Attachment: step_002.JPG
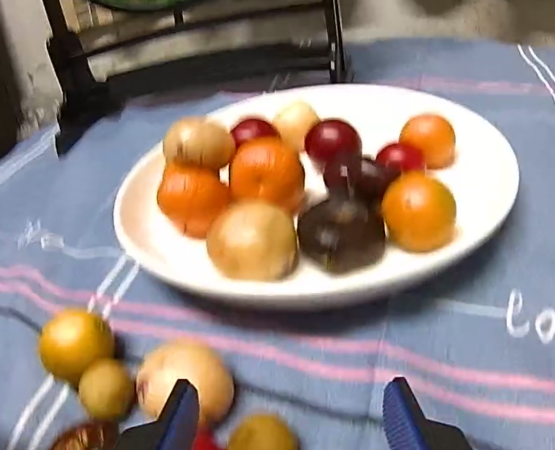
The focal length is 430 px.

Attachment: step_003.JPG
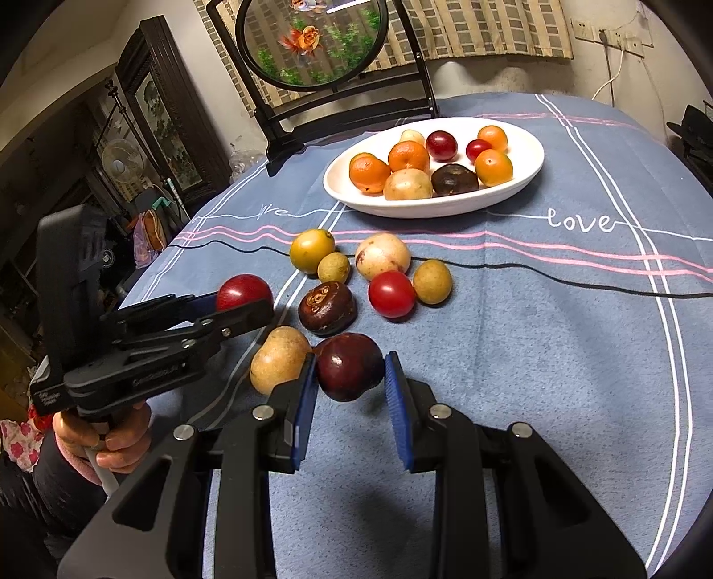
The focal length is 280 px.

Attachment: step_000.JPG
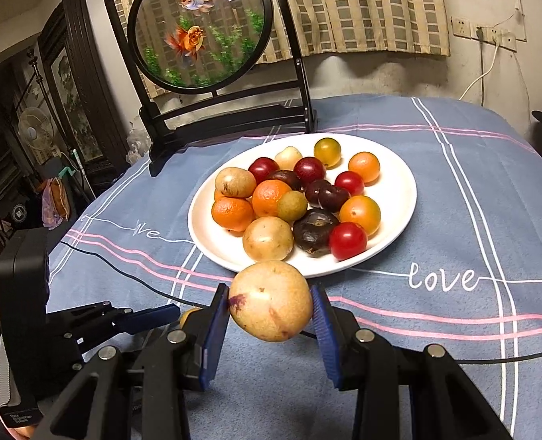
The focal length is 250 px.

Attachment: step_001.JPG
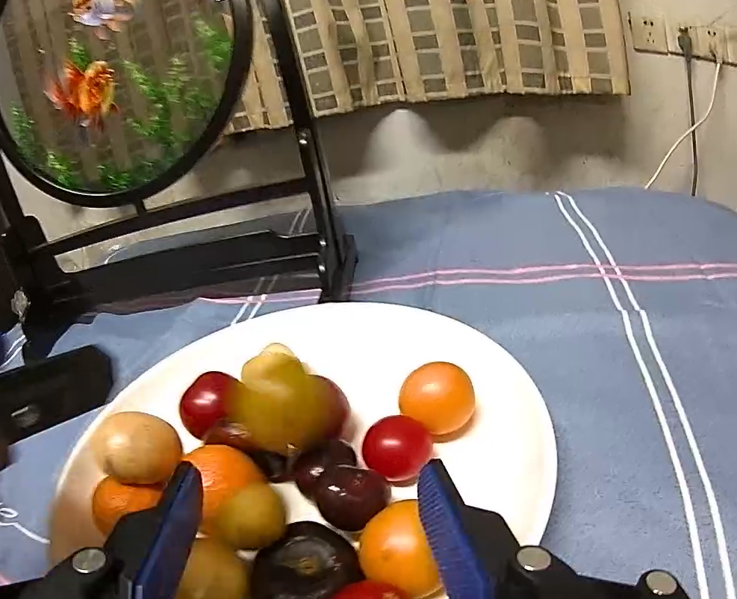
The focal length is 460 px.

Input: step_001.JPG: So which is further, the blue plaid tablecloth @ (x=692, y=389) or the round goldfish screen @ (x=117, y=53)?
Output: round goldfish screen
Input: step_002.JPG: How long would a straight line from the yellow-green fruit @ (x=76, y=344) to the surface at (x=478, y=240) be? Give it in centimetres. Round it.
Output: 19
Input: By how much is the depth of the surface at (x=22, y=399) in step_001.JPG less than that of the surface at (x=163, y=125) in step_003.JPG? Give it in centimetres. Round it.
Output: 107
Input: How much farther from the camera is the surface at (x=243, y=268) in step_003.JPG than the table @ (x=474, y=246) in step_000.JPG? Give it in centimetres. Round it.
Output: 12
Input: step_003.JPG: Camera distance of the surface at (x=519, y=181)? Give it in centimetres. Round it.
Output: 18
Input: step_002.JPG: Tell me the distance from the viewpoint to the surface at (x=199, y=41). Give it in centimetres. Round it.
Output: 114
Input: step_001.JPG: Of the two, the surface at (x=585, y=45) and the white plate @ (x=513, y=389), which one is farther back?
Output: surface at (x=585, y=45)
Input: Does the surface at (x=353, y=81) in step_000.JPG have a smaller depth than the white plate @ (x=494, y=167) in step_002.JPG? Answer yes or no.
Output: no
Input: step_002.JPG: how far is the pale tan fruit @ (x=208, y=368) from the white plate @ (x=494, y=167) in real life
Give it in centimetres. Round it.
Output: 20
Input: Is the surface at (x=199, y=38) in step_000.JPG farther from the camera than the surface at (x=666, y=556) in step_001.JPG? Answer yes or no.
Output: yes
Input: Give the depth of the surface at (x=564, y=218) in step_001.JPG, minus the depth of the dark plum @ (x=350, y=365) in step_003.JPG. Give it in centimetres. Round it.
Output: 31
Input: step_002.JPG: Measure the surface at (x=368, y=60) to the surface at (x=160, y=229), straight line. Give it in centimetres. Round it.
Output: 36
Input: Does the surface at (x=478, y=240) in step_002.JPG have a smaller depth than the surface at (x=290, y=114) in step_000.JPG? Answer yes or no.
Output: yes
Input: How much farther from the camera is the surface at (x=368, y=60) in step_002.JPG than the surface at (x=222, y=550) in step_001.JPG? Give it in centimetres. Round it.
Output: 35
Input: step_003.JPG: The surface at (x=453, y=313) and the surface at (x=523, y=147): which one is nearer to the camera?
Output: surface at (x=453, y=313)
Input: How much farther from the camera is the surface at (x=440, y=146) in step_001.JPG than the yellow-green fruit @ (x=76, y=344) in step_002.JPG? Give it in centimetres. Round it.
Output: 77
